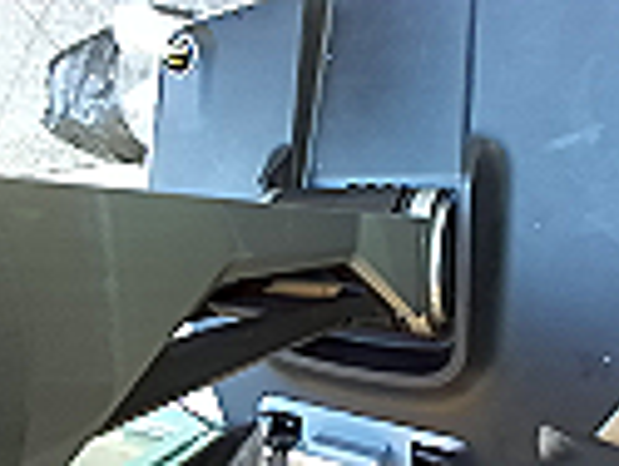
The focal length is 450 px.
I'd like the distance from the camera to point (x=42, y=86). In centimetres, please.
114.8
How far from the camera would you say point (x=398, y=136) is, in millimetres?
466
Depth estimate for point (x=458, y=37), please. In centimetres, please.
44.5
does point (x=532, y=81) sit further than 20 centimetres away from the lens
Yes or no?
Yes
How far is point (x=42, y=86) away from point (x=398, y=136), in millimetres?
1045
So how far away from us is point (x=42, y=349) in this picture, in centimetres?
13.5
